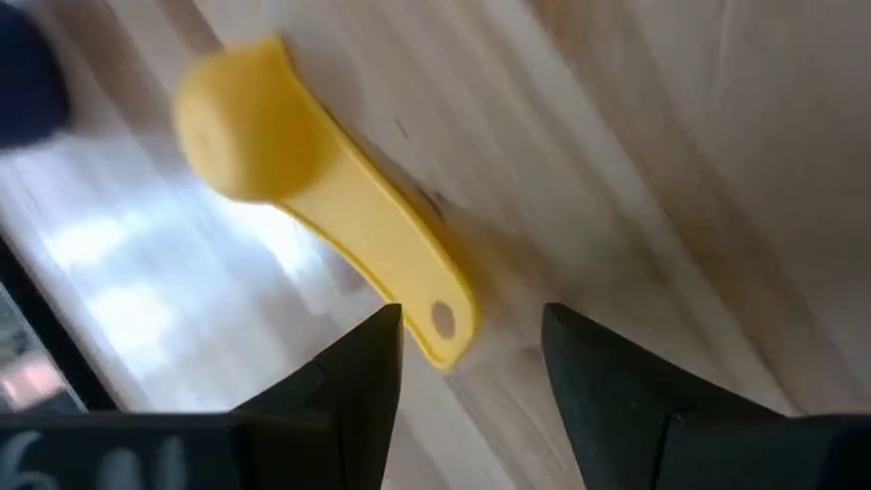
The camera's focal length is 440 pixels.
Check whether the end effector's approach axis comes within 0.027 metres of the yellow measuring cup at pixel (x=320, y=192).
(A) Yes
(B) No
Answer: (B) No
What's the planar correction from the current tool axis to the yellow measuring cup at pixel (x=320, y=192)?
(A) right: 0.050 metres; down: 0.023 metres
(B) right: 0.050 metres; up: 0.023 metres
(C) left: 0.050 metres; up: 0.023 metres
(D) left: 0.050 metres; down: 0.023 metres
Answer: (C) left: 0.050 metres; up: 0.023 metres
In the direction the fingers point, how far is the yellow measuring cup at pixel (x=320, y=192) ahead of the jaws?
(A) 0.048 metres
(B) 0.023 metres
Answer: (A) 0.048 metres
